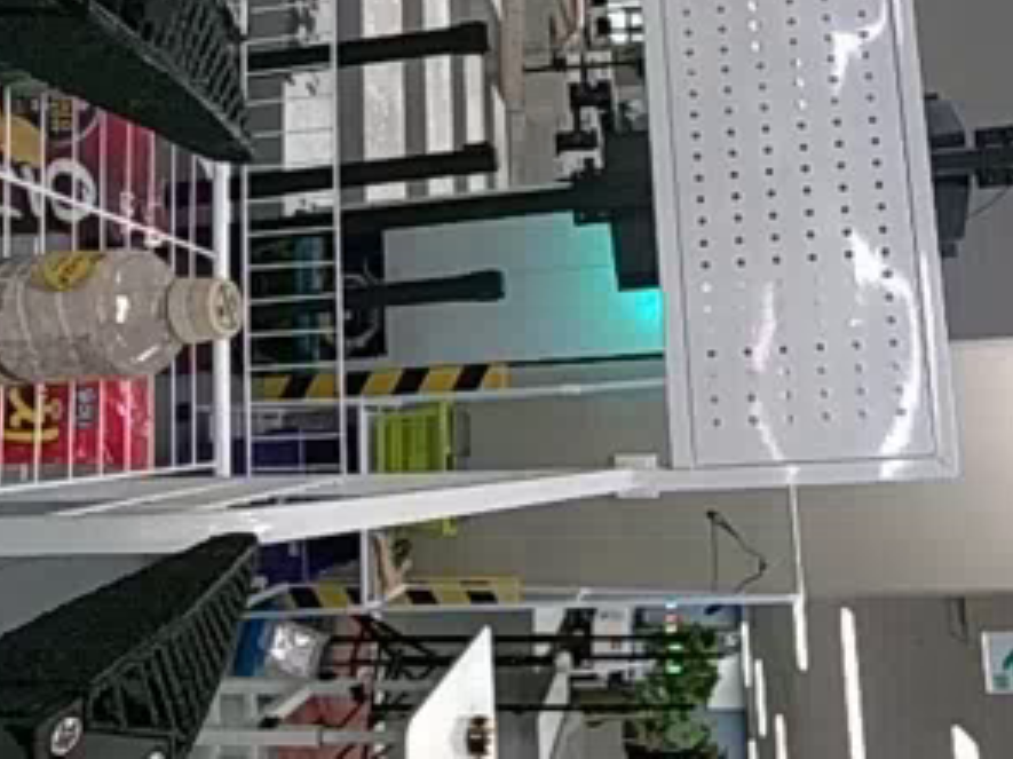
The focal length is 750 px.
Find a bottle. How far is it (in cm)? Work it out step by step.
Location: (66, 317)
Edge pixels: (83, 251), (93, 378)
Size in the image = sqrt((93 - 83)**2 + (378 - 251)**2) = 127 px
Actual size ~ 5.9 cm
Distance = focal length * actual size / size in the image = 750 * 5.9 / 127 = 34.8 cm
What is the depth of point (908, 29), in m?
0.53
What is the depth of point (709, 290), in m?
0.53
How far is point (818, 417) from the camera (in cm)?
50.7
